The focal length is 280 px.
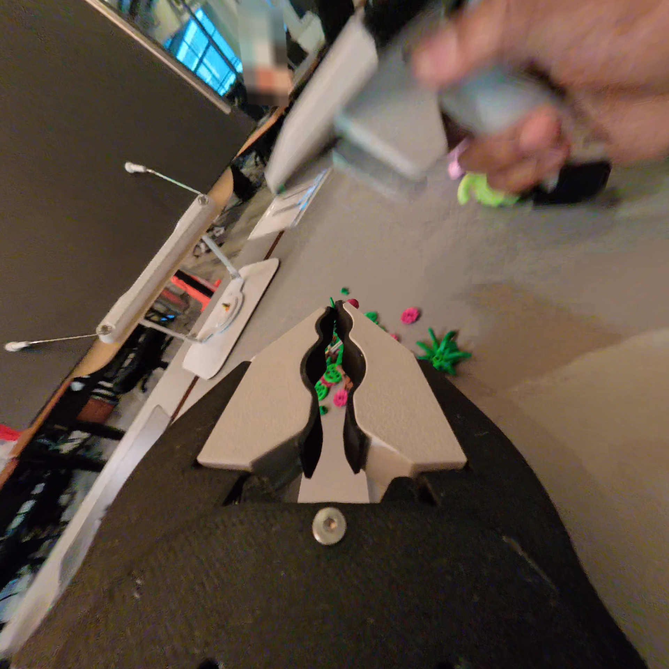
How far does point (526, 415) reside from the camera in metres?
0.15

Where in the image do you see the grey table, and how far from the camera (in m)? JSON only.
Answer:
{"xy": [470, 271], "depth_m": 0.215}

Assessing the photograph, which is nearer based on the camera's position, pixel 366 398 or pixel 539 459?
pixel 366 398

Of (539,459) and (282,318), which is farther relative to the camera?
(282,318)

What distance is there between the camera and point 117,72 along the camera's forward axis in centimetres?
33.3

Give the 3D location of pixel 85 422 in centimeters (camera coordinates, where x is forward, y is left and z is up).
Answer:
(159.6, 141.8, -50.2)

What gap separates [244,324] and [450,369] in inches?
12.96

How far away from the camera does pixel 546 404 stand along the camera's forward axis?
5.65 inches

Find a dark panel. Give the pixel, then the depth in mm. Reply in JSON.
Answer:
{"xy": [90, 181], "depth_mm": 322}

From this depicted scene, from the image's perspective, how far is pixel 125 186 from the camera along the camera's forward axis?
0.33 metres

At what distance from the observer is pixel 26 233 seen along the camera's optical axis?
0.995 feet

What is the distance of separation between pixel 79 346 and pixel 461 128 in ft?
1.35

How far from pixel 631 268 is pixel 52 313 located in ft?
1.63

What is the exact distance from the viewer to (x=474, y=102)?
0.13 metres

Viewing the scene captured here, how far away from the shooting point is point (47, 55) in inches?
12.24

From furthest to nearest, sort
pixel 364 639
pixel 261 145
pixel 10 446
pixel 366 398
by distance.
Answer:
1. pixel 261 145
2. pixel 10 446
3. pixel 366 398
4. pixel 364 639

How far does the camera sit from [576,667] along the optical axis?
37 mm

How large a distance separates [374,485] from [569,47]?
22.5 cm

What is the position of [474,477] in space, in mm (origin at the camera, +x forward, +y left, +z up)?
(62, -31, -32)
